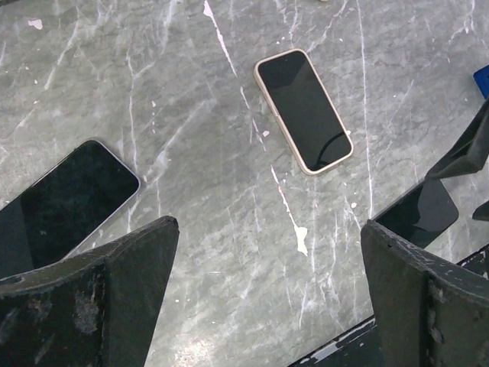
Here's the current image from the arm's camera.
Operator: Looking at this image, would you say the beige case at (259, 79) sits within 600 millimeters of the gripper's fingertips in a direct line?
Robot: Yes.
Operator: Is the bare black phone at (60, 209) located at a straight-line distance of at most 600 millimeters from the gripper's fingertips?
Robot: Yes.
